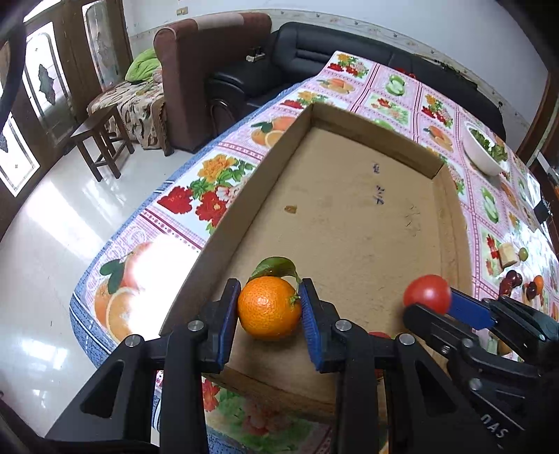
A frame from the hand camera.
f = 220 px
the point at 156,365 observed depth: 6.2 cm.
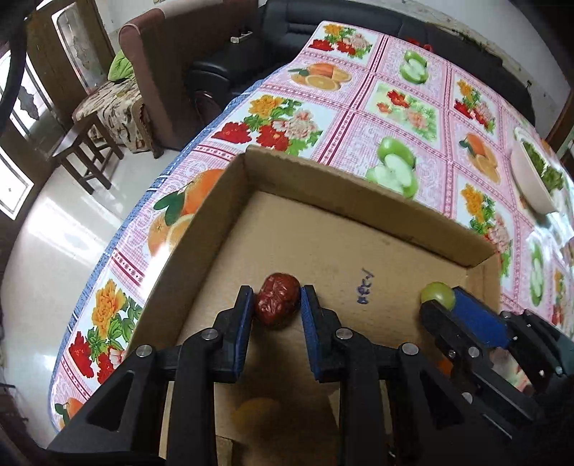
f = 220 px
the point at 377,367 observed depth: 6.2 cm.
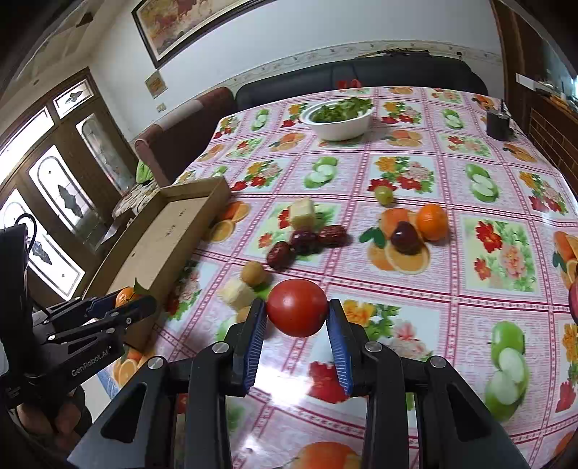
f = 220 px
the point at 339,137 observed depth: 36.8 cm.
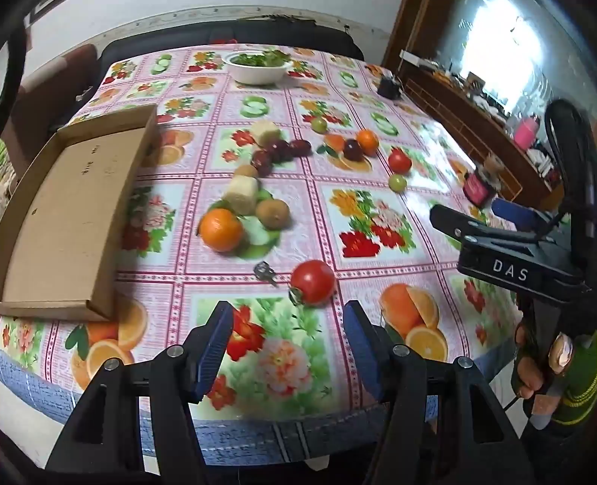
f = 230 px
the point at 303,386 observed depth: 13.1 cm.
